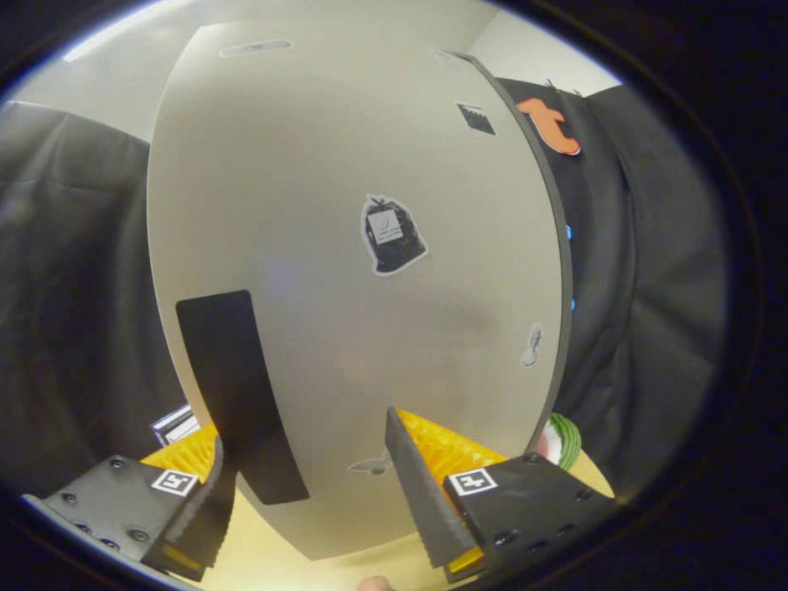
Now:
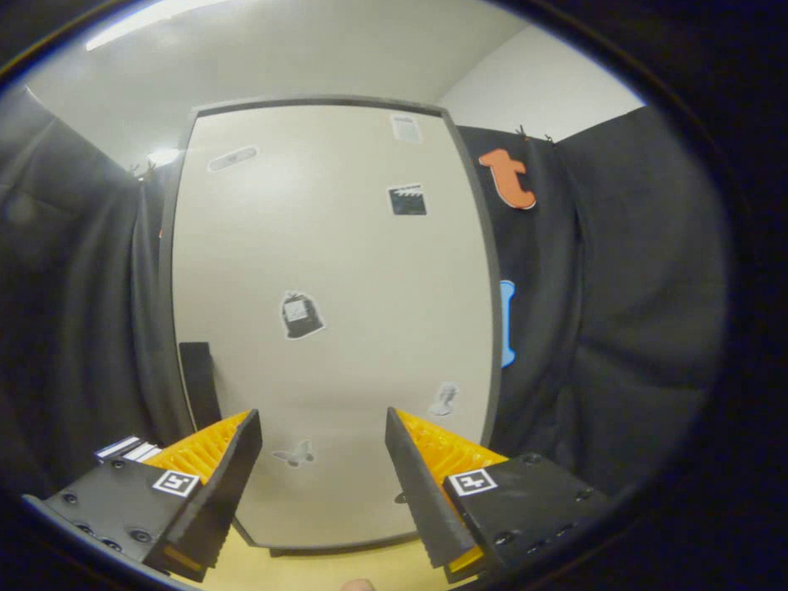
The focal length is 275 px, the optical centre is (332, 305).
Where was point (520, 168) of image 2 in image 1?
[558, 117]
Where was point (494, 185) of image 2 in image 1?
[537, 131]
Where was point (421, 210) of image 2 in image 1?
[489, 130]
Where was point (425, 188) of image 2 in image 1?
[485, 111]
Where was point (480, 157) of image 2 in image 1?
[518, 103]
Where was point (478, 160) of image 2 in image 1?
[517, 106]
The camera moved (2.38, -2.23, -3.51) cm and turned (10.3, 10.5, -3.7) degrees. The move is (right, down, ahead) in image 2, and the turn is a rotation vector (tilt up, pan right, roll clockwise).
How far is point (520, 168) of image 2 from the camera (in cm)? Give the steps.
Match in image 1: (558, 117)
Lens distortion: too large to triangulate
Depth ≈ 68.5 cm
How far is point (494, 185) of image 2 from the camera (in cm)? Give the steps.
Match in image 1: (537, 131)
Lens distortion: too large to triangulate
Depth ≈ 71.0 cm
